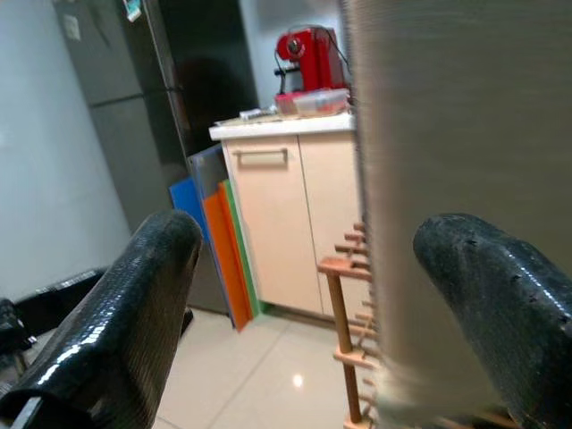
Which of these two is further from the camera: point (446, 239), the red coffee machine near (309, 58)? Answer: red coffee machine near (309, 58)
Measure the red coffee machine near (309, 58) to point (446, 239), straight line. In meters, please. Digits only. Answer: 1.280
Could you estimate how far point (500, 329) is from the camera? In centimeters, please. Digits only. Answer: 7.1
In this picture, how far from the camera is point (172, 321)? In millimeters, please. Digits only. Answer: 81
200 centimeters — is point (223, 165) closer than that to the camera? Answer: Yes
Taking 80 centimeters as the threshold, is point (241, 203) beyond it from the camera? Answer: Yes
